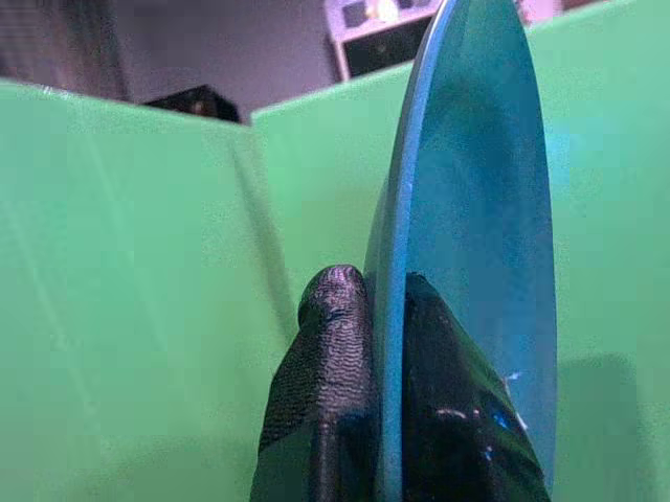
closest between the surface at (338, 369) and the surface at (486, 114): the surface at (338, 369)
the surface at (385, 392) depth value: 0.063 meters
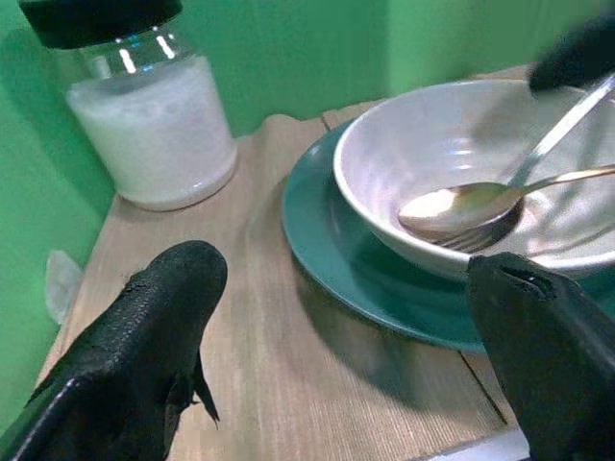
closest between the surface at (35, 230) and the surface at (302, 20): the surface at (35, 230)
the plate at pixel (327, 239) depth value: 0.228 meters
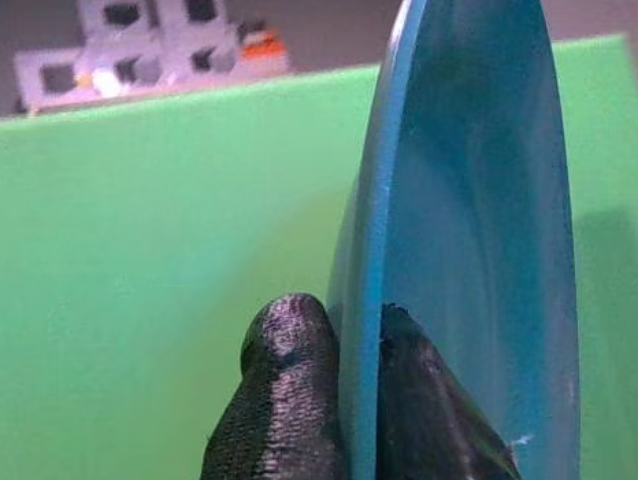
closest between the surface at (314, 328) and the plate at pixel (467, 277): the surface at (314, 328)
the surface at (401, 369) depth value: 0.068 meters
